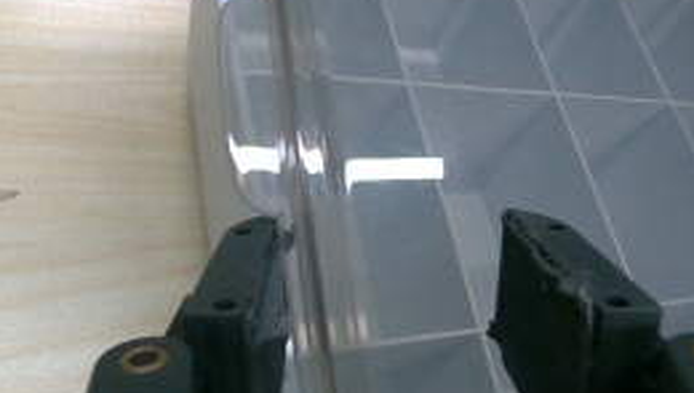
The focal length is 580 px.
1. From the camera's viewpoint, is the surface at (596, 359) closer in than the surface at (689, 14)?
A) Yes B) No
A) Yes
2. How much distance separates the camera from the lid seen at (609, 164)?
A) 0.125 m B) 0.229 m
B) 0.229 m
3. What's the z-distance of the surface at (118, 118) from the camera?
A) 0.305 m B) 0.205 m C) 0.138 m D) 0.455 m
B) 0.205 m
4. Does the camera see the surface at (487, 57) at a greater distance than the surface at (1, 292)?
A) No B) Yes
B) Yes
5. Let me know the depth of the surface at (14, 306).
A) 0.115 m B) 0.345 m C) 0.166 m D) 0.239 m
C) 0.166 m
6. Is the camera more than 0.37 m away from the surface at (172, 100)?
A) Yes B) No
B) No
